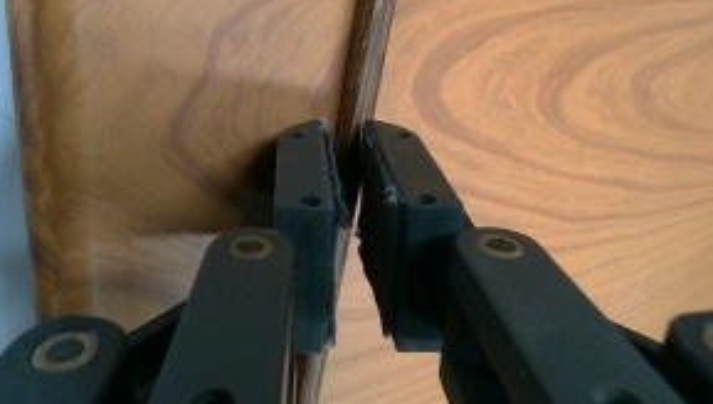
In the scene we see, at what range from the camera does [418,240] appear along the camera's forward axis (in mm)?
77

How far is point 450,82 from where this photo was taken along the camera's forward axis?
125 millimetres

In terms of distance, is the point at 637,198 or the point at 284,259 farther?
the point at 637,198

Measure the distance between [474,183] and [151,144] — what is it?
8.3cm

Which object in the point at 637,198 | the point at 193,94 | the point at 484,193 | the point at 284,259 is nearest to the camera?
the point at 284,259

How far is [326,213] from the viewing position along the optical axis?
0.072 meters

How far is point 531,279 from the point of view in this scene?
6.6 cm

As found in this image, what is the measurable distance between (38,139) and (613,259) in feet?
0.605

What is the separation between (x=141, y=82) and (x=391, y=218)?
0.045 metres

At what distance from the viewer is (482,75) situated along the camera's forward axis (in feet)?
0.430

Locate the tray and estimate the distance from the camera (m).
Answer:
[576, 57], 0.153 m

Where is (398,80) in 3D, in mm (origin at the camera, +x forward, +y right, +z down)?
(115, 9, -26)

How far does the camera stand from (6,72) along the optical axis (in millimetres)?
75

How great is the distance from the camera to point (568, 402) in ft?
0.160

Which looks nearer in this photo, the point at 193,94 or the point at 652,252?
the point at 193,94

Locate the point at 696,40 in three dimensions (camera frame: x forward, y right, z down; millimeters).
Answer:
(195, 119, -57)

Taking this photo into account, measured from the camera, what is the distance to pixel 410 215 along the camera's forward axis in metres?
0.075
